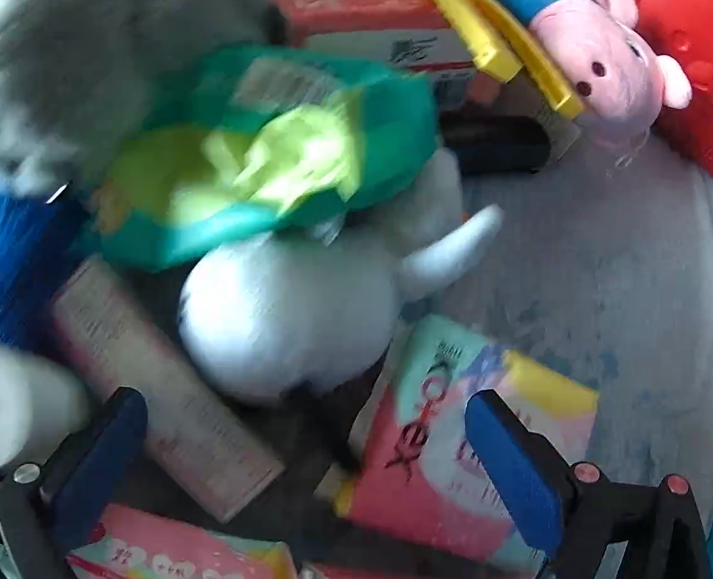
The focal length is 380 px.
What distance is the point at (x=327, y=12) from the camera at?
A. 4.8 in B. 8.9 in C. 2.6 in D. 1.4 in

A. 4.8 in

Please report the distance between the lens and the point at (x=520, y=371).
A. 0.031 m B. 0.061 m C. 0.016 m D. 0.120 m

D. 0.120 m

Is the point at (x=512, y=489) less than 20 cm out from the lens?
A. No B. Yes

B. Yes

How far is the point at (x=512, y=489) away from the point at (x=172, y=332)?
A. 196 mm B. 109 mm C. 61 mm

B. 109 mm

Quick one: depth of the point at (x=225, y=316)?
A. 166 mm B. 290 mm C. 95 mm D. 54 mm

C. 95 mm

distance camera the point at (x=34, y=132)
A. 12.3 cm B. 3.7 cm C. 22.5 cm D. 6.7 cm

D. 6.7 cm

